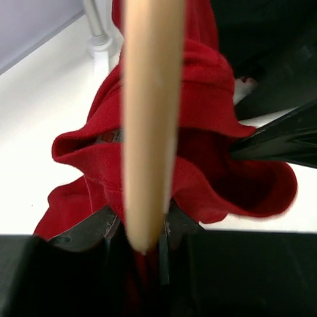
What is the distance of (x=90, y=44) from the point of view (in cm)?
52.4

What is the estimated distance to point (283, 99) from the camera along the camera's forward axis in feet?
0.468

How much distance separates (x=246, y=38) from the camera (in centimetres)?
38.9

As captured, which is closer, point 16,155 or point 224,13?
point 224,13

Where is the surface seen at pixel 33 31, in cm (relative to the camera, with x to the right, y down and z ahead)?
(-27.8, -28.3, 56.7)

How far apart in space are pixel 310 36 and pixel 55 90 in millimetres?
498

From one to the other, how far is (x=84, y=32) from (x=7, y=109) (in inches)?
9.44

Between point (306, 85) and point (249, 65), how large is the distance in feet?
1.053

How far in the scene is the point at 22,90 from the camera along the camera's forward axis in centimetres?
52.7

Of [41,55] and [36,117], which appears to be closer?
[36,117]

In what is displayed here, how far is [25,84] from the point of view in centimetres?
53.3

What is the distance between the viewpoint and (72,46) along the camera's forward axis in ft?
1.842

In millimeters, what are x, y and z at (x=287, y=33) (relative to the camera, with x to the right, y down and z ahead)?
(179, -172, 360)

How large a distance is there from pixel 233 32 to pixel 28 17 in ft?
1.413

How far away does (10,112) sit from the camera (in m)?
0.510

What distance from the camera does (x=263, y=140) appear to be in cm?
13.3

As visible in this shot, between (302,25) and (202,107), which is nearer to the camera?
(202,107)
